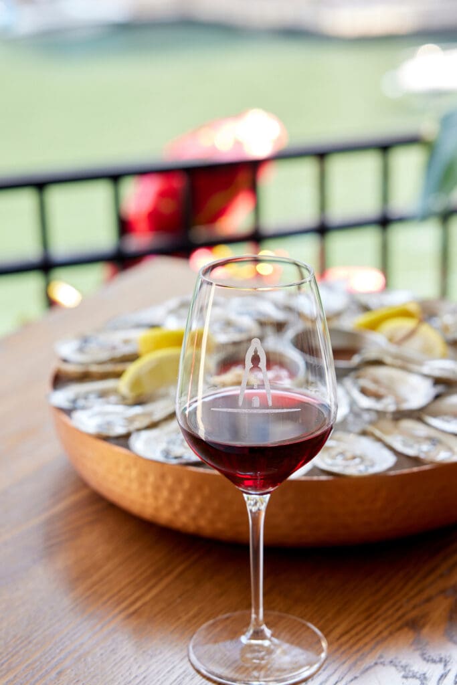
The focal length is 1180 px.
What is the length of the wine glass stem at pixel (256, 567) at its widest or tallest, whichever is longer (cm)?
I'd put the wine glass stem at pixel (256, 567) at 8.8 cm.
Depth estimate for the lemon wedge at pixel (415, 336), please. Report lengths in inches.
It's 40.8 in away.
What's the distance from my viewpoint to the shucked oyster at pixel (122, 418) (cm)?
It's about 88.7 cm away.
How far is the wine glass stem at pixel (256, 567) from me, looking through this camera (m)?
The depth is 0.706 m.
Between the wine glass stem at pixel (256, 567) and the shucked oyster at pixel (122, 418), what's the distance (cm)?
approx 22.0 cm
